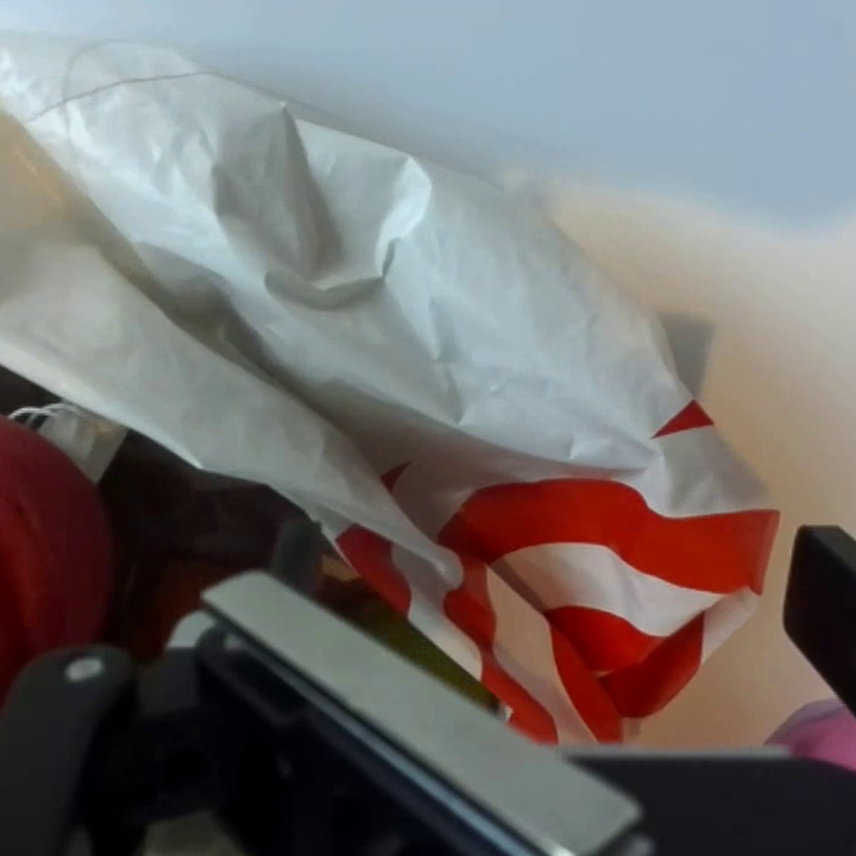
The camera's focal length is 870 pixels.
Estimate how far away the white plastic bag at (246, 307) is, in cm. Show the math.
Actual size ≈ 8.7 cm
Edges: (157, 441), (358, 139)
Size in pixels = √((358 − 157)² + (441 − 139)²) = 363 px
Distance from the camera = focal length × actual size / size in pixels = 870 × 8.7 / 363 = 20.9 cm
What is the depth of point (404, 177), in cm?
21.2
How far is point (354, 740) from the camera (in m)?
0.087
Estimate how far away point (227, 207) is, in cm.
20.0
